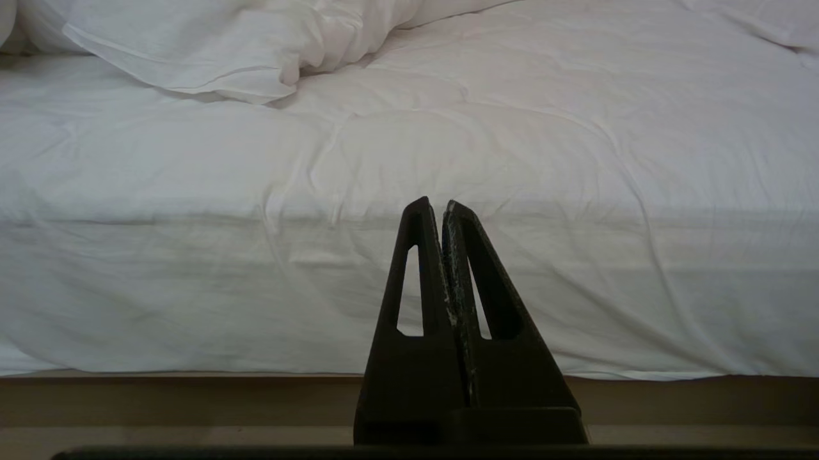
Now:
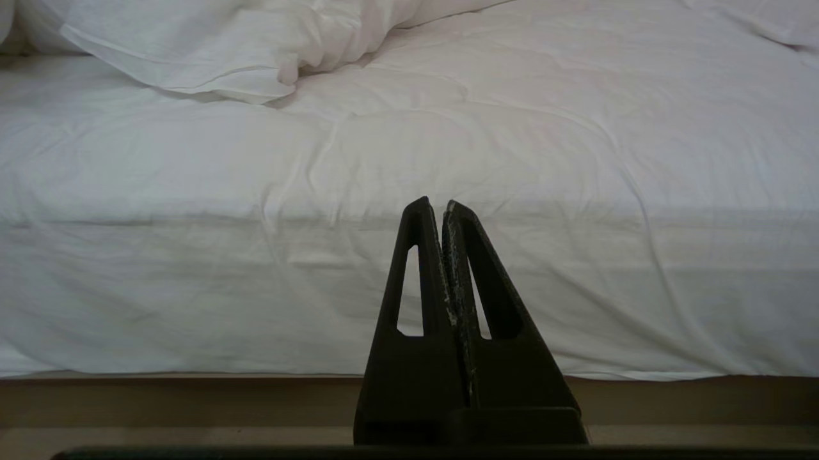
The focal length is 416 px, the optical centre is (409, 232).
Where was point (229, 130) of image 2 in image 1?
[231, 130]
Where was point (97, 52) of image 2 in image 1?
[99, 52]
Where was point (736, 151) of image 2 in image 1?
[735, 152]
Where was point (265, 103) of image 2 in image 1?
[266, 104]
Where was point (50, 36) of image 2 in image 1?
[52, 36]
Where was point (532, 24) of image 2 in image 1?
[533, 25]
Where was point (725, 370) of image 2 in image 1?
[725, 370]
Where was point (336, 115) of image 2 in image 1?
[337, 116]
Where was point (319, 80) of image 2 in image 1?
[320, 80]
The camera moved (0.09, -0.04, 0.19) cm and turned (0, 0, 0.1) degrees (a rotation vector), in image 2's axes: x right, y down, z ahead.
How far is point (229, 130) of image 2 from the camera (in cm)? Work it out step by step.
In image 1: (231, 130)
Lens distortion: small
Corrected for the turn = (231, 130) rotated by (0, 0, -0.1) degrees = (231, 130)
Parallax in x = 231 - 229 = 2 px, too small to triangulate
Depth by eye ≈ 45.7 cm
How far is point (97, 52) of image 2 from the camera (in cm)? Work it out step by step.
In image 1: (99, 52)
Lens distortion: small
Corrected for the turn = (99, 52) rotated by (0, 0, -0.1) degrees = (99, 53)
Parallax in x = 99 - 97 = 2 px, too small to triangulate
Depth by eye ≈ 52.3 cm
